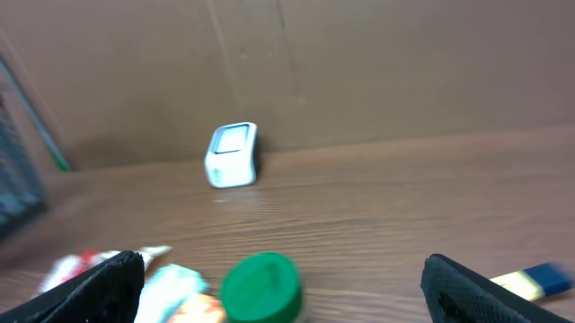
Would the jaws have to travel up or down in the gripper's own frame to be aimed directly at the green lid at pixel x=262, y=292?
down
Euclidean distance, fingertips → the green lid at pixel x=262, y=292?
approx 14.3 centimeters
